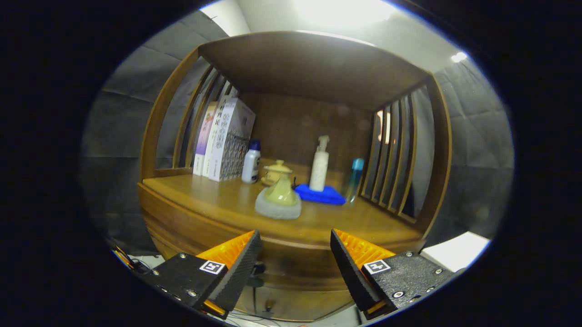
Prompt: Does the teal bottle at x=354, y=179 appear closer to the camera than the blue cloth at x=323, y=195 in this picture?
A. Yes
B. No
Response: B

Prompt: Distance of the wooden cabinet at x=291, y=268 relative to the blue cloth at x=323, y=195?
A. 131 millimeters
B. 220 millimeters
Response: B

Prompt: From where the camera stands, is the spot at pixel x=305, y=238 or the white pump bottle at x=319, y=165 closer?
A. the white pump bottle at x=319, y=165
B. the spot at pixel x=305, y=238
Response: B

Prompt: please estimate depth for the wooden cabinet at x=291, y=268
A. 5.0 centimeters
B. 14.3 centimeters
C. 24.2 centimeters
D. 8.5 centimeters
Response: B

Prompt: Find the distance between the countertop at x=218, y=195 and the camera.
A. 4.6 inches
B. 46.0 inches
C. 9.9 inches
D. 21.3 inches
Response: C

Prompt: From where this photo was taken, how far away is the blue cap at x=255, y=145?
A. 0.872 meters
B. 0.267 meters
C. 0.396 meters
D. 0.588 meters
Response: C

